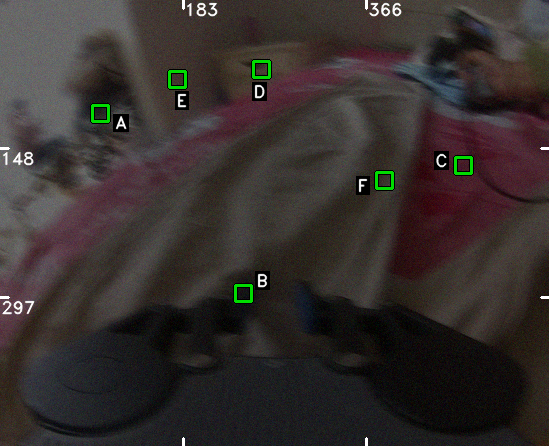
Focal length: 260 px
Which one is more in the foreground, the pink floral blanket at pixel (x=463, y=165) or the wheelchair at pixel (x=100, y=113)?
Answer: The pink floral blanket
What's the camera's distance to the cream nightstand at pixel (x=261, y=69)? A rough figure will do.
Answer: 1063 millimetres
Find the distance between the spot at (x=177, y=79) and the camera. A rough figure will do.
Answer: 1190 millimetres
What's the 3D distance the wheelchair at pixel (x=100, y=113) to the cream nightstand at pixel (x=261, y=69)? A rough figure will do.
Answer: 1053 millimetres
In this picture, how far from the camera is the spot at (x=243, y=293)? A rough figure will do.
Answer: 120 millimetres
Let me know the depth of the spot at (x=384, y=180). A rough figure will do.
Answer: 230 millimetres
